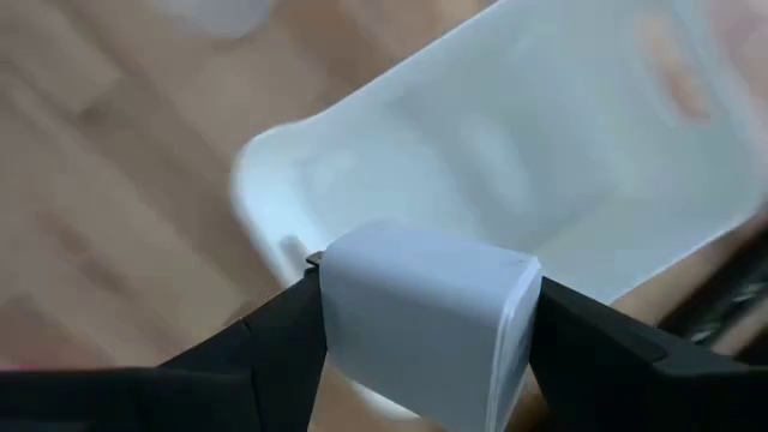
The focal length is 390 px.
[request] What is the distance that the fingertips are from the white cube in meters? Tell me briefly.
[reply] 0.03 meters.
